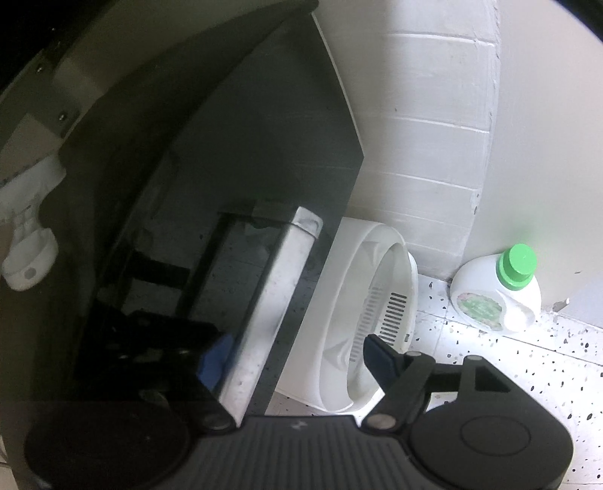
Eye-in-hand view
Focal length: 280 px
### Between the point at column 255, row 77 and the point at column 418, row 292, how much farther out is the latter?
464 mm

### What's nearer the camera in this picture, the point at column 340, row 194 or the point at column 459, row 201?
the point at column 340, row 194

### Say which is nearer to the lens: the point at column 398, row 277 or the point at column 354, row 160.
the point at column 354, row 160

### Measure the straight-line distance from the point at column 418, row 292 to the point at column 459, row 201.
310 mm

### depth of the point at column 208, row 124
112 mm

